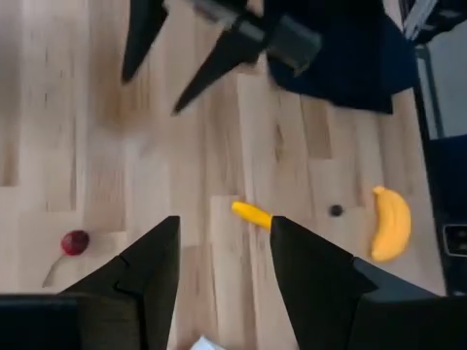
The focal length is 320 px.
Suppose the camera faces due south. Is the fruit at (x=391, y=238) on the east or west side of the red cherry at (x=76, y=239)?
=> west
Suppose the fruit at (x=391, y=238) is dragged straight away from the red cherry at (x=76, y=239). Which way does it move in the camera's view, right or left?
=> right
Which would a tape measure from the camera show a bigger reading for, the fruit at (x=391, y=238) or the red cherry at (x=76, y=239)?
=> the fruit
